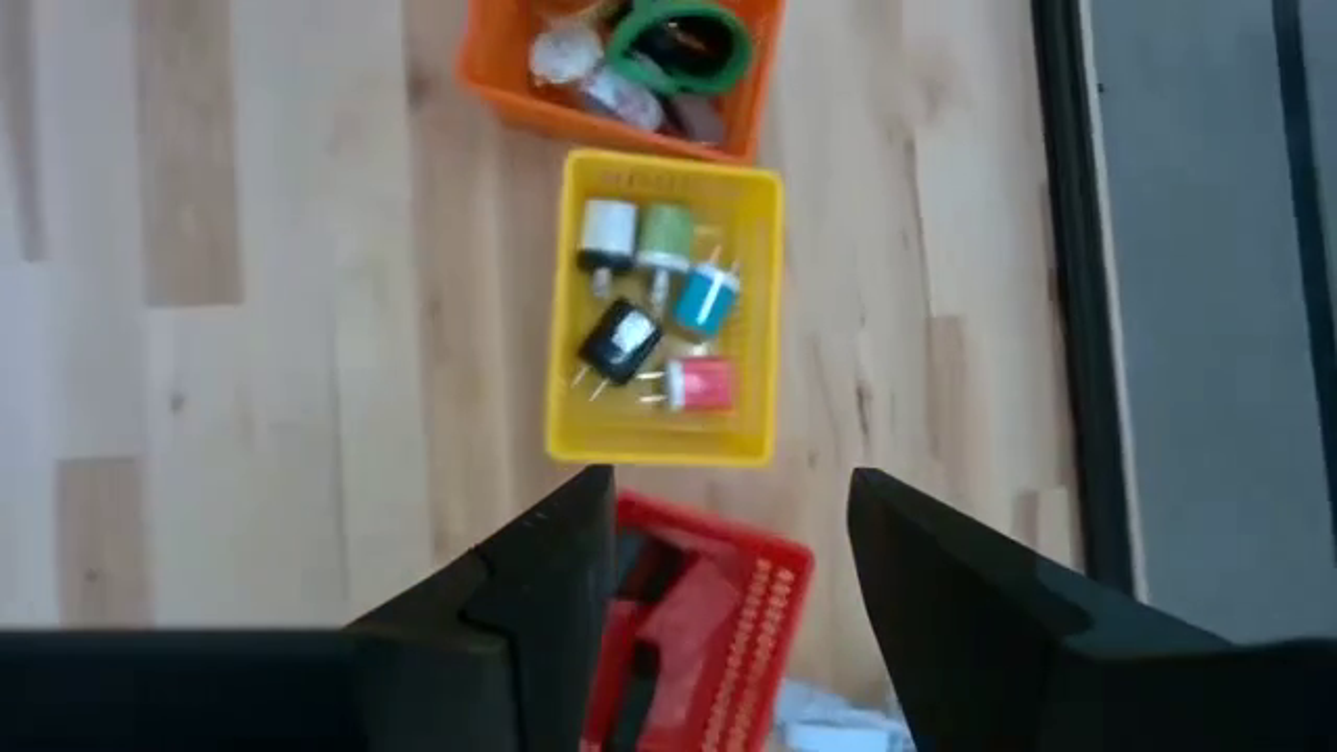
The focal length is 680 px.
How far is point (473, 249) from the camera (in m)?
0.378
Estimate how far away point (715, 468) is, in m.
0.396
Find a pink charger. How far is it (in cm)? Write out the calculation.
Position in the image: (698, 377)
Edges: (685, 358), (685, 410)
Size in pixels = 410 - 358 = 52 px
True size ~ 2.9 cm
Distance from the camera = focal length * true size / size in pixels = 680 * 2.9 / 52 = 37.9 cm
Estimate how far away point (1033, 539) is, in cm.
43.3
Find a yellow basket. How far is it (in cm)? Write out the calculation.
Position in the image: (611, 429)
Edges: (657, 462), (674, 159)
Size in pixels = sqrt((674 - 657)**2 + (462 - 159)**2) = 303 px
True size ~ 15.3 cm
Distance from the camera = focal length * true size / size in pixels = 680 * 15.3 / 303 = 34.3 cm
